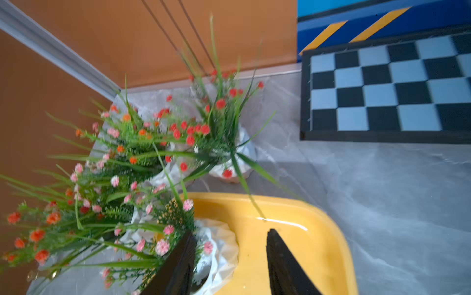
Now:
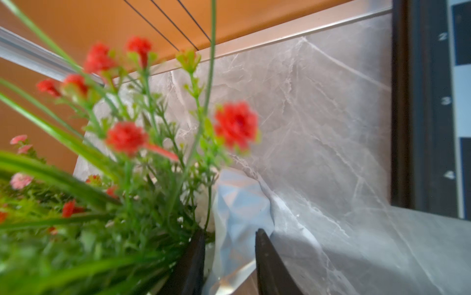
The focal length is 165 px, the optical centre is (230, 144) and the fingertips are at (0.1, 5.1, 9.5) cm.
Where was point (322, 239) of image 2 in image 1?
[276, 158]
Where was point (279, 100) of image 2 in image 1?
[257, 103]
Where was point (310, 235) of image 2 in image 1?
[271, 158]
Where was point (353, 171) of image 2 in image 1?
[287, 131]
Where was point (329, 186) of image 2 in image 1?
[278, 138]
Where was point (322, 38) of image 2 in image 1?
[276, 78]
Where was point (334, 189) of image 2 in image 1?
[280, 139]
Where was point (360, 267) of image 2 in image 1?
[289, 164]
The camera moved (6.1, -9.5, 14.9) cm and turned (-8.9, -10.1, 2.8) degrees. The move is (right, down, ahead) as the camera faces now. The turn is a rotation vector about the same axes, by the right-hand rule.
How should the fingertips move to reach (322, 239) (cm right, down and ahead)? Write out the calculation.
In image 1: (276, 158)
Lens distortion: small
Corrected for the turn = (276, 158) rotated by (8.9, 10.1, -2.8) degrees = (309, 129)
Shift in y = 129 - 239 = -110 px
Pixels from centre = 129 - 144 = -15 px
Depth = (focal length × move down - pixels from centre × move ahead) / shift = (165 × (-9.5) - (-15) × 14.9) / (-110) = (-1567.5 - (-223.5)) / (-110) = -1344 / (-110) = 12.2 cm
Right of the camera ≈ 6.8 cm
Down from the camera ≈ 6.5 cm
Offset = (right, down, depth) - fingertips = (6.8, 6.5, 12.2) - (0.1, 5.1, 9.5) = (6.7, 1.4, 2.7) cm
Between the fingers? no
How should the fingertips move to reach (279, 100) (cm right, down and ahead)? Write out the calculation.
In image 1: (257, 103)
Lens distortion: small, but non-square pixels can throw off triangulation
Depth by eye ≈ 17.2 cm
Right of the camera ≈ 5.1 cm
Down from the camera ≈ -4.2 cm
Offset = (right, down, depth) - fingertips = (5.1, -4.2, 17.2) - (0.1, 5.1, 9.5) = (5.0, -9.3, 7.7) cm
Between the fingers? no
